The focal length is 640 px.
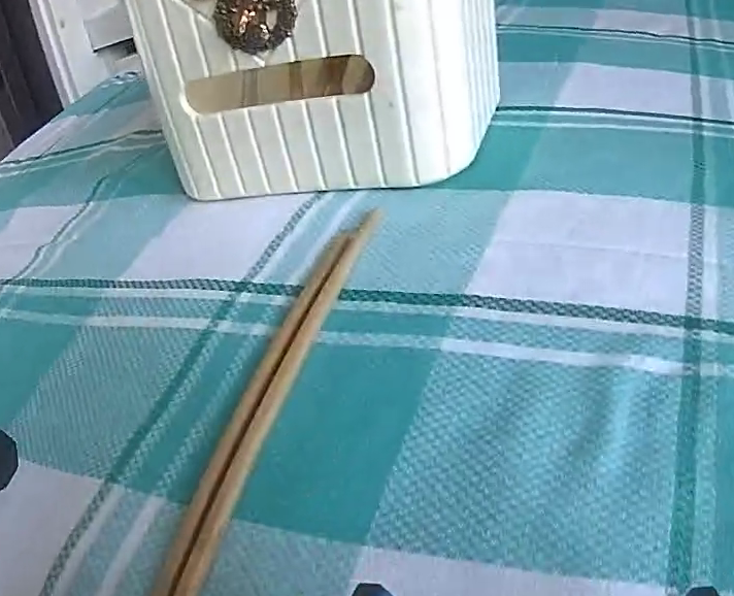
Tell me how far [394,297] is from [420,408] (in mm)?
56

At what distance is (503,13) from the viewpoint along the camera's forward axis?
51.8cm

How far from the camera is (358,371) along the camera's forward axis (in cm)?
20.4

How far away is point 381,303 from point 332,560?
0.100 meters

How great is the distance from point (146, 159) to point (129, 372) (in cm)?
22.1

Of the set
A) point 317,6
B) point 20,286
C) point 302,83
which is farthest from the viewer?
point 20,286

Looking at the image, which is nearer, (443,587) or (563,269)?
(443,587)

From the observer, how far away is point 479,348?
20.1cm

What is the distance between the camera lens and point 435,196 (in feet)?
0.923

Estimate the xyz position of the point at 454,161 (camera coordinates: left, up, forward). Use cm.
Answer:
(-3.7, 6.3, 28.6)

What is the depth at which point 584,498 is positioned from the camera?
0.149 m

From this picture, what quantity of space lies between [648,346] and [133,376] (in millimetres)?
185

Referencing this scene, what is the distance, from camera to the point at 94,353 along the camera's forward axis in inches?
10.00

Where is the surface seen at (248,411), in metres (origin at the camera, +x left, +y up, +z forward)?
(0.038, -0.034, 0.198)

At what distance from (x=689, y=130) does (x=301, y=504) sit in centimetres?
26.6

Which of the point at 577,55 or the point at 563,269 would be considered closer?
the point at 563,269

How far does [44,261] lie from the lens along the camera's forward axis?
337 mm

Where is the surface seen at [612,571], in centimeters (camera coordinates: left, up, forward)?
(-5.7, -6.4, 13.1)

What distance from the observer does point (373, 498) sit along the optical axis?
0.166 meters

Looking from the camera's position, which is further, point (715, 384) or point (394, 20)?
point (394, 20)

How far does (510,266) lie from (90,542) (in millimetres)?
174

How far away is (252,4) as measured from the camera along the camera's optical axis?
9.72 inches

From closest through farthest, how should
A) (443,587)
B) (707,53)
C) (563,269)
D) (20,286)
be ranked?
(443,587)
(563,269)
(20,286)
(707,53)
